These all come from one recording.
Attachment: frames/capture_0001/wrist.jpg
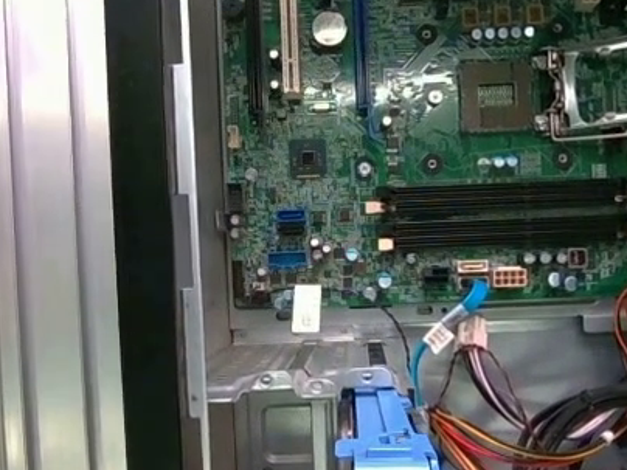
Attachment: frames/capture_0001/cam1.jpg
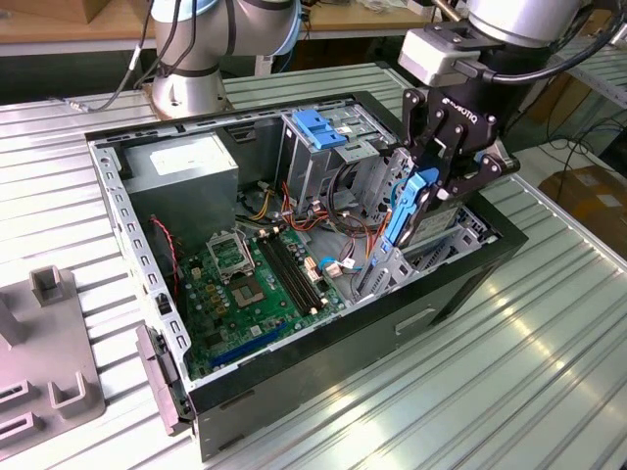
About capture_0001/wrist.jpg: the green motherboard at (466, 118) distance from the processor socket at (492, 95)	0.02 meters
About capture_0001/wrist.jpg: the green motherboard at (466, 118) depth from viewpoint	0.35 meters
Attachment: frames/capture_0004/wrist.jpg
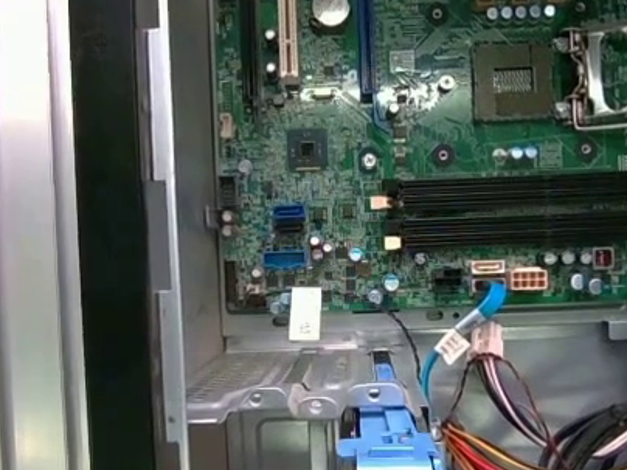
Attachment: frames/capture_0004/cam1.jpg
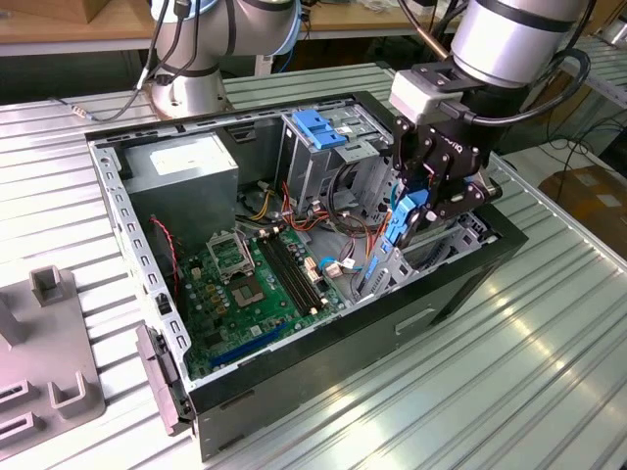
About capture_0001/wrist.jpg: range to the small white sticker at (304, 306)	0.30 meters
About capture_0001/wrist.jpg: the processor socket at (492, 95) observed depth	0.35 meters
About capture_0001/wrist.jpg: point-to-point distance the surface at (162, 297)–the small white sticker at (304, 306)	0.11 meters
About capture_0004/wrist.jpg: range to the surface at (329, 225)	0.33 meters
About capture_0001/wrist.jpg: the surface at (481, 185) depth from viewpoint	0.35 meters
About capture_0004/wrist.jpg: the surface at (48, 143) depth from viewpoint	0.36 meters
